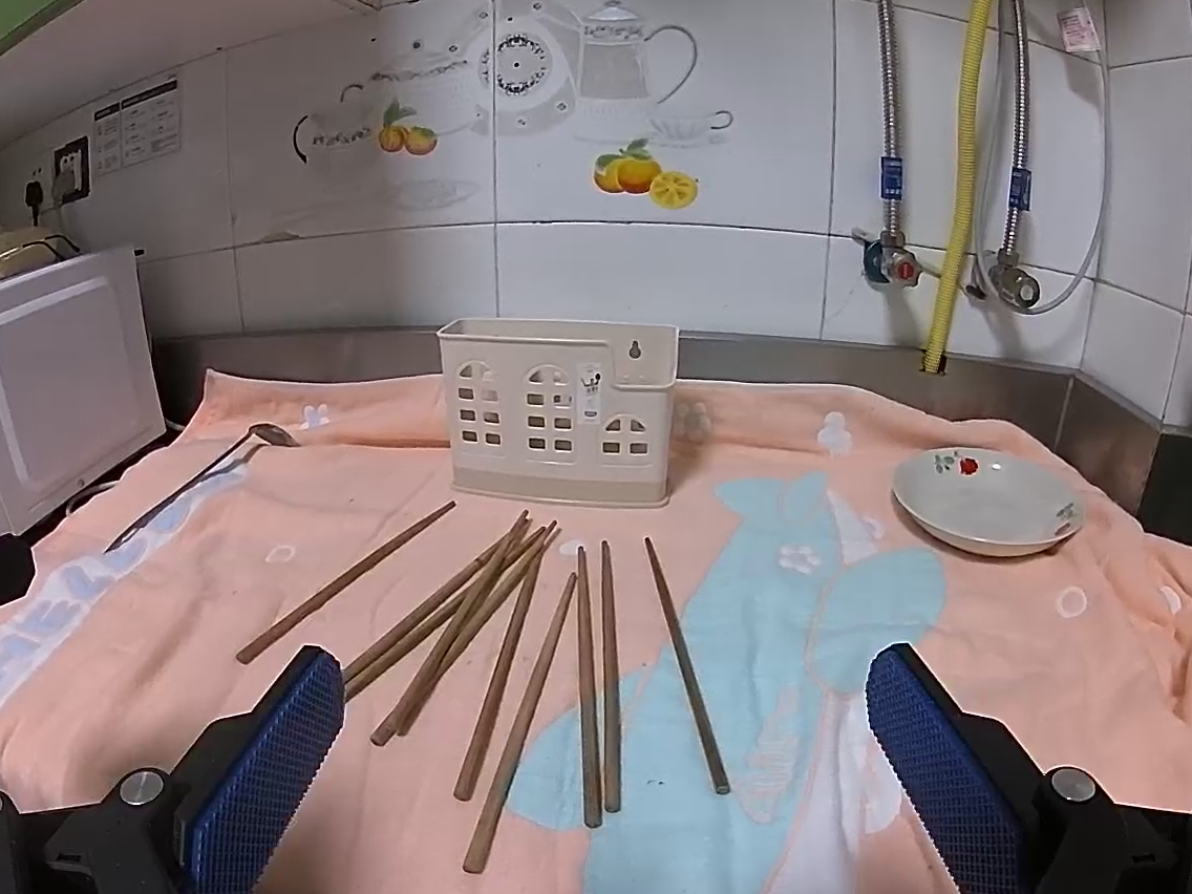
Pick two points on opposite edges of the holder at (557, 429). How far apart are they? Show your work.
Physical span ≈ 19.1 cm
Edges: (446, 406), (672, 417)
Span in pixels = √((672 − 446)² + (417 − 406)²) = 226 px
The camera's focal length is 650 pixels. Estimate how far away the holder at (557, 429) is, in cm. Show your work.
Depth = focal length × physical span ÷ span in pixels = 650 × 19.1 ÷ 226 = 54.9 cm
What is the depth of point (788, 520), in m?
0.529
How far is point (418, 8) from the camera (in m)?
0.515
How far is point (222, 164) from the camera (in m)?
0.601
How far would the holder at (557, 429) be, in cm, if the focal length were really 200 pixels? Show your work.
Depth = focal length × physical span ÷ span in pixels = 200 × 19.1 ÷ 226 = 16.9 cm
